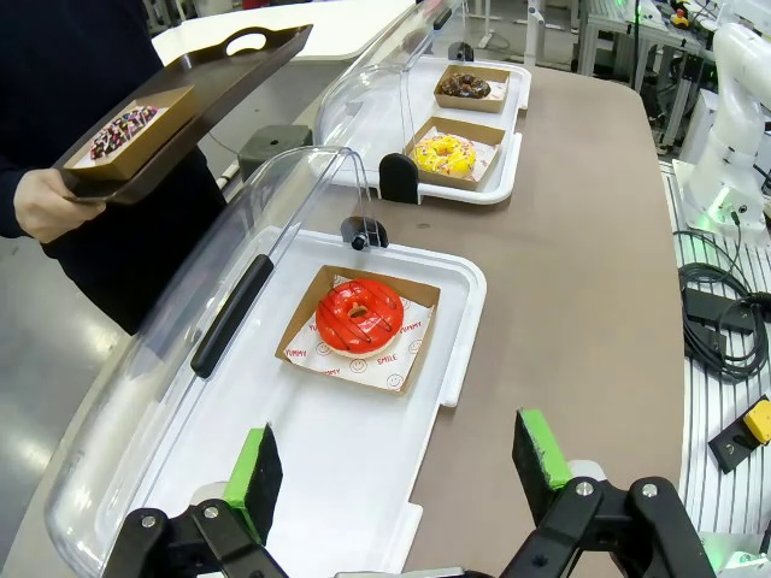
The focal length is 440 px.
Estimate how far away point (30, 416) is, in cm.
141.1
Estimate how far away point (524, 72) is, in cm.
77.5
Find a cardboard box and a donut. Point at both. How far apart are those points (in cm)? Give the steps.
Cardboard box: at (181, 102), depth ≈ 36.6 cm
Donut: at (359, 316), depth ≈ 45.5 cm
Offset in the image plane ≈ 27.2 cm
Depth offset = 45.5 − 36.6 = 8.9 cm
Distance = √(offset in the image plane² + depth offset²) = √(27.2² + 8.9²) = 28.6 cm
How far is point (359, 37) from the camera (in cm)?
106.3
